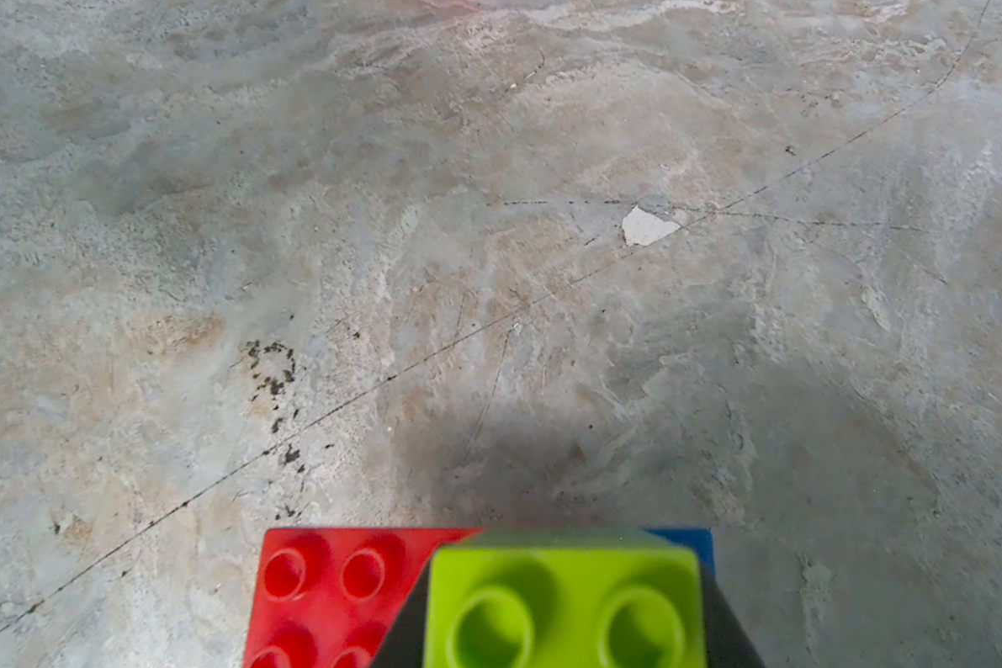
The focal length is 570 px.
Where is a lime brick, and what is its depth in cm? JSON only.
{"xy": [562, 624], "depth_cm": 6.2}
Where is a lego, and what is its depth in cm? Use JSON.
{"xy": [337, 579], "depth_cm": 11.5}
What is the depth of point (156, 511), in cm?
17.7
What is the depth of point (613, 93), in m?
0.24
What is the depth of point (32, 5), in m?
0.26
